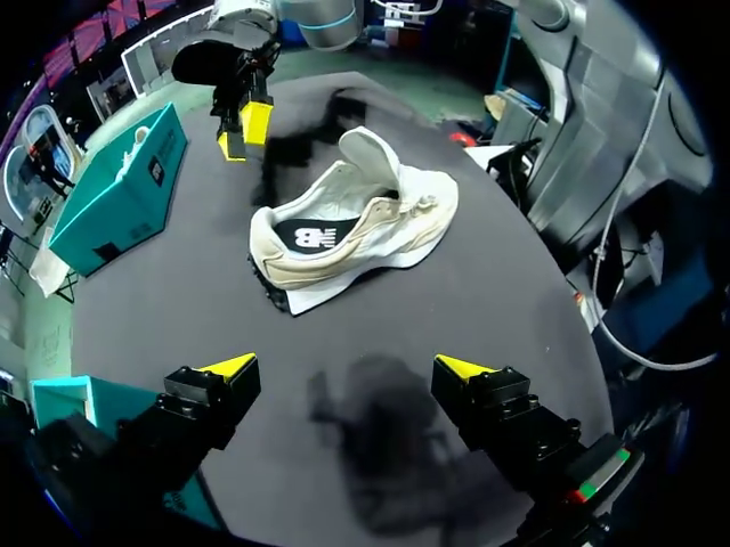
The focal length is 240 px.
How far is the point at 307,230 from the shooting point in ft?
0.819

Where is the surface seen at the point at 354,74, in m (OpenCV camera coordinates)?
(-0.010, -0.752, 0.688)

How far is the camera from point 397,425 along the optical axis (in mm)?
219

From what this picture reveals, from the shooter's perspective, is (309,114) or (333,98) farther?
(333,98)

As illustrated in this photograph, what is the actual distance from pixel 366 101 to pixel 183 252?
0.581m

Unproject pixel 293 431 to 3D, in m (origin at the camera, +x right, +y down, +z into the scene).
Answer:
(-0.068, 0.171, 0.214)

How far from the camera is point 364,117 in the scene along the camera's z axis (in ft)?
1.611

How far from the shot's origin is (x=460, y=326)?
270 millimetres

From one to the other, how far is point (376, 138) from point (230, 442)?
1.134ft

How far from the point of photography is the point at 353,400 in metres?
0.232

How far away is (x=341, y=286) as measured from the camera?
0.929ft

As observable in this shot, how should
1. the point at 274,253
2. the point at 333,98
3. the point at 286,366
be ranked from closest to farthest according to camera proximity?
the point at 274,253 → the point at 286,366 → the point at 333,98

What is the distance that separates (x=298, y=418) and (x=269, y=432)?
0.039 m

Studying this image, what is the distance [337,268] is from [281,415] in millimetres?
173

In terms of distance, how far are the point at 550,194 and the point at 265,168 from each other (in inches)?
29.34

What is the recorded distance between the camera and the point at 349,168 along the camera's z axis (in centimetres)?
23.6

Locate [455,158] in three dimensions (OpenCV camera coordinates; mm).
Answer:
(200, -230, 420)

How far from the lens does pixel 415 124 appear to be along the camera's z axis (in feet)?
1.580

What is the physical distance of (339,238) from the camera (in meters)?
0.258

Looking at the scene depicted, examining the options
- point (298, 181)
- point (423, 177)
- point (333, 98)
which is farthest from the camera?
point (333, 98)

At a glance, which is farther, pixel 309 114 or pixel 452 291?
pixel 309 114

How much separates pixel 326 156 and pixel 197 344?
1.242 feet

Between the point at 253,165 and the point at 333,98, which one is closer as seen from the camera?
the point at 253,165
